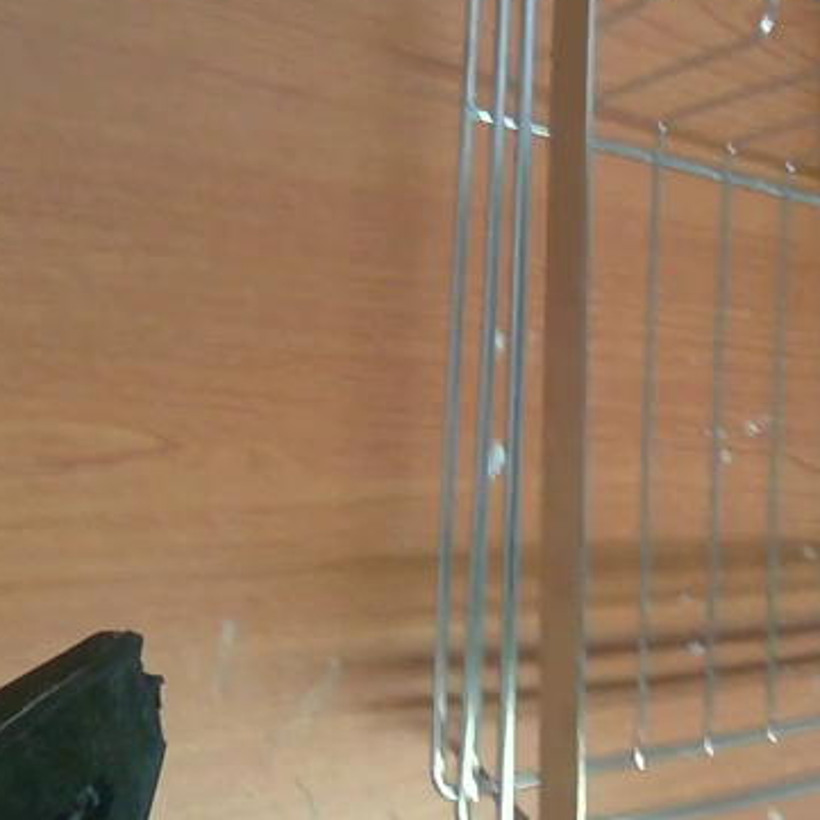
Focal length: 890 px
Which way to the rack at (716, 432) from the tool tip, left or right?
right

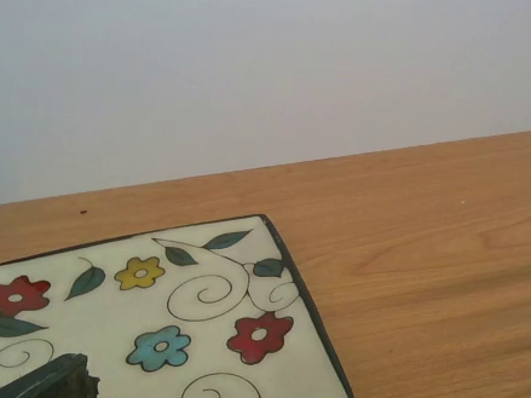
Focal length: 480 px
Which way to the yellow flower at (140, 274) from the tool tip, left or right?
left

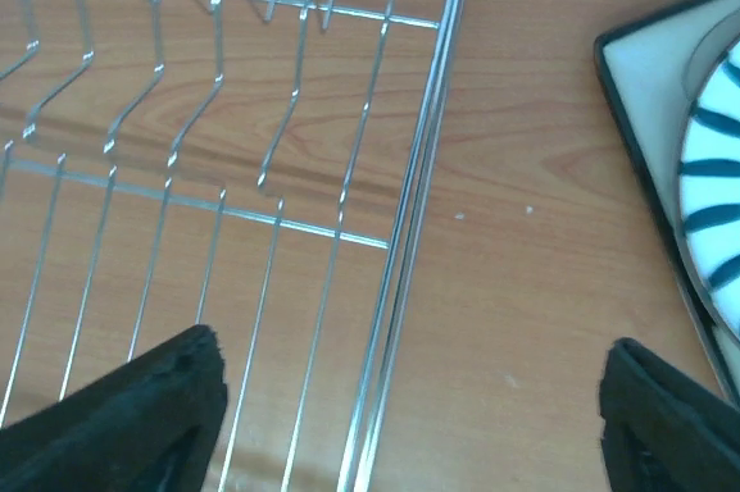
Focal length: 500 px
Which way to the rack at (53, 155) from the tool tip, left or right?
left

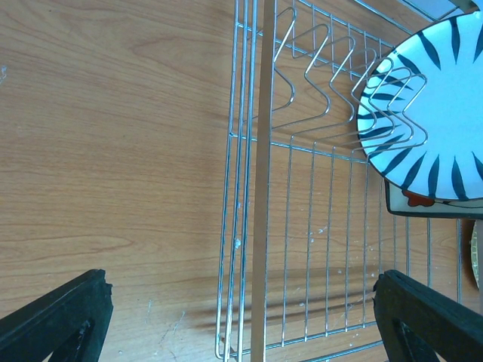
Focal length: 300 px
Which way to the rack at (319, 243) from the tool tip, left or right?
right

